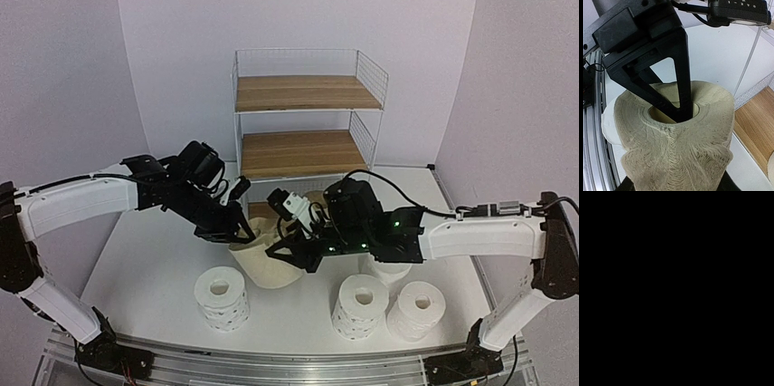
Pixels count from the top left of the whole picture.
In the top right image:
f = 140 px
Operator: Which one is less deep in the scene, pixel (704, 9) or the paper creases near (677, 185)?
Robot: The paper creases near (677, 185).
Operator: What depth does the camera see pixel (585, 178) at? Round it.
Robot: Around 0.23 m.
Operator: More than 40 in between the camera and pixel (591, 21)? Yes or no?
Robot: No.
